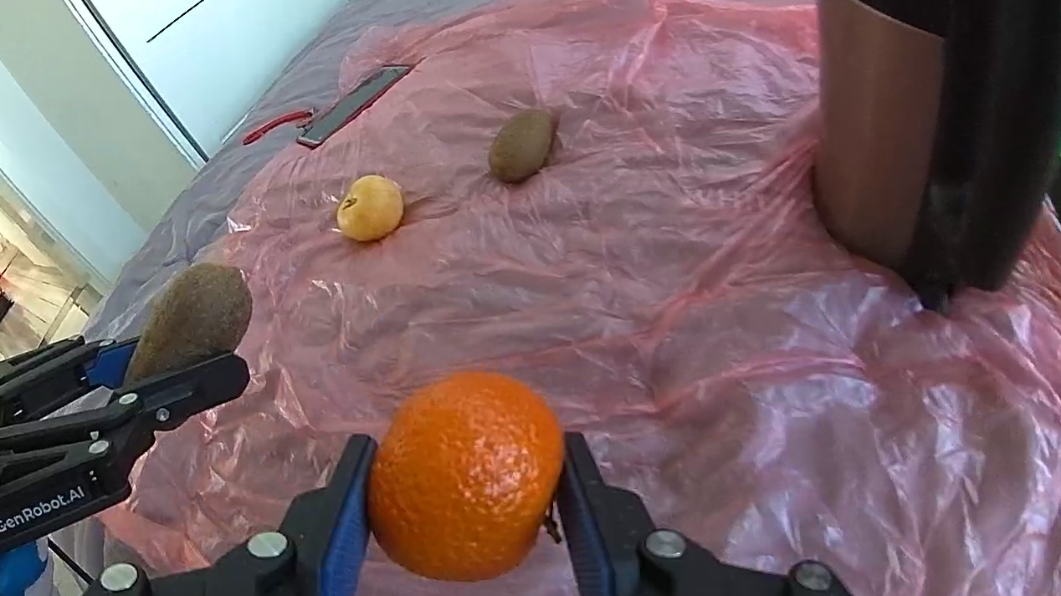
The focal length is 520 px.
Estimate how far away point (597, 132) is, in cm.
34.1
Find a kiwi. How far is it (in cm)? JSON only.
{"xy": [196, 321], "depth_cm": 16.9}
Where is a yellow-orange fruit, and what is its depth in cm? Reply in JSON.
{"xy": [369, 208], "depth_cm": 37.7}
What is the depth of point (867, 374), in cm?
17.7
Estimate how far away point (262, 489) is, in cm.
27.1
